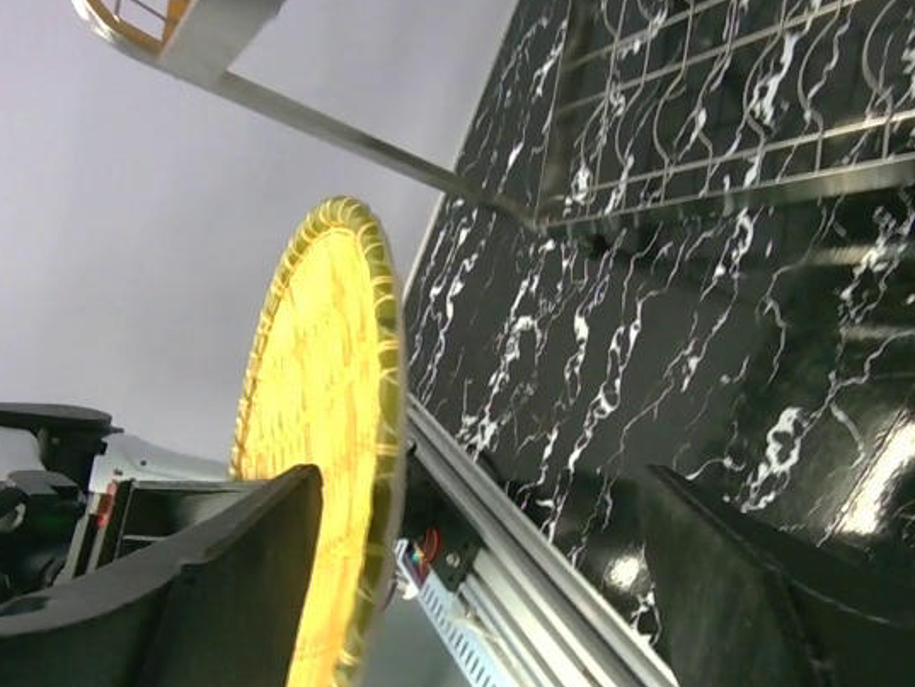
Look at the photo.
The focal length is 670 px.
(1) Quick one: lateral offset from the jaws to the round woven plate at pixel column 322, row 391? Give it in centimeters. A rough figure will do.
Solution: left by 5 centimeters
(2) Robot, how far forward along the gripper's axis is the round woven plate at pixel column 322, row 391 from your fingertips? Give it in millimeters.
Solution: 64 millimeters
